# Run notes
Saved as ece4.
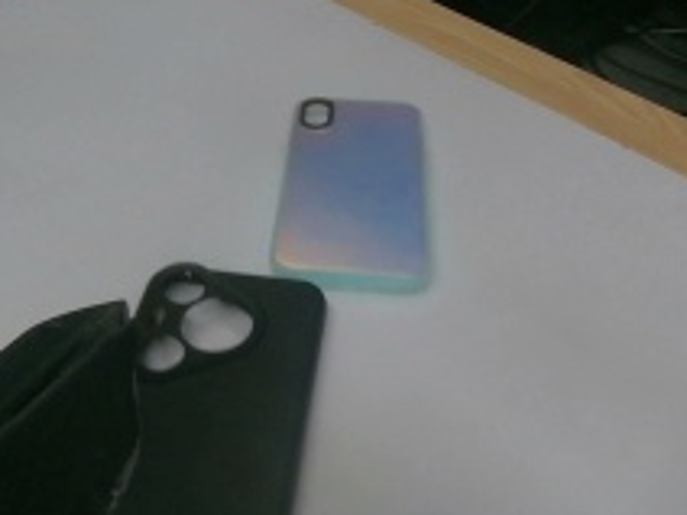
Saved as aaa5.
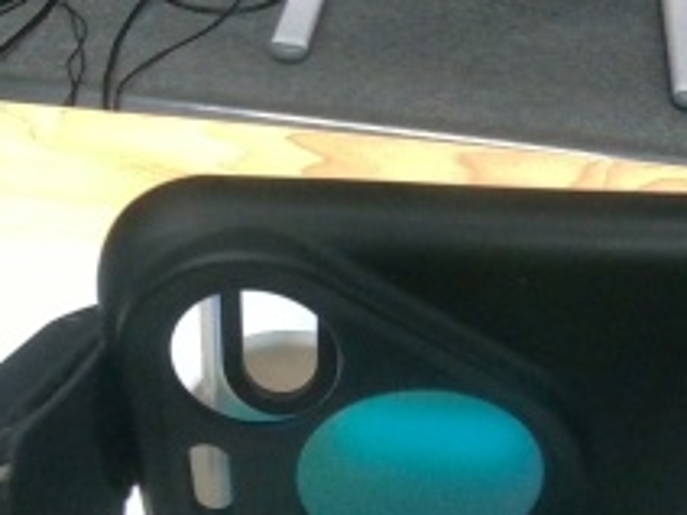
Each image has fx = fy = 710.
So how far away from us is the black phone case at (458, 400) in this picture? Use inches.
around 3.1 inches
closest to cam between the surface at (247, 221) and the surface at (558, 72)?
the surface at (247, 221)
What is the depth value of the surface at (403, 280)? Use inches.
around 2.9 inches
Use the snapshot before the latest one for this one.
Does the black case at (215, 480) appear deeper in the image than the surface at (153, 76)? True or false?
false
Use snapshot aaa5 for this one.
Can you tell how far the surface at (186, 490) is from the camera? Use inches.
around 3.4 inches
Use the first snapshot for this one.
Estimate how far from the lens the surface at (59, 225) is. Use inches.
around 13.5 inches
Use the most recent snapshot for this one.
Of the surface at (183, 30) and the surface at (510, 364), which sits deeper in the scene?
the surface at (183, 30)
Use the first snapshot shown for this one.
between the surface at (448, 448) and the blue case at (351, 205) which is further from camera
the blue case at (351, 205)
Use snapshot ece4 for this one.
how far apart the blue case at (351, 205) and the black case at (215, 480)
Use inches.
around 6.3 inches
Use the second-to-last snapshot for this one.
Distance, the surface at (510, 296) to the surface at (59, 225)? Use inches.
around 8.5 inches
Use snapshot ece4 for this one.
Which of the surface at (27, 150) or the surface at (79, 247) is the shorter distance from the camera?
the surface at (79, 247)
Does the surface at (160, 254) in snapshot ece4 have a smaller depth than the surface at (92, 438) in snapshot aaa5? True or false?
false
